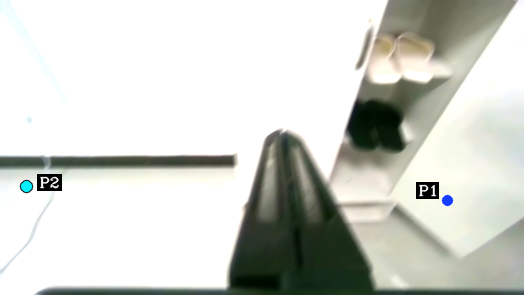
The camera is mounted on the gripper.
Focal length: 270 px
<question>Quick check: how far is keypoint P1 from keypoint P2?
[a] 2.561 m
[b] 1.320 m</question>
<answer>[b] 1.320 m</answer>
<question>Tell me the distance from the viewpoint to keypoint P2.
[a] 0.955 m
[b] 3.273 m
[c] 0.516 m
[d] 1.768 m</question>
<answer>[a] 0.955 m</answer>
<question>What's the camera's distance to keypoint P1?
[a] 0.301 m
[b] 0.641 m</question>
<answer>[b] 0.641 m</answer>
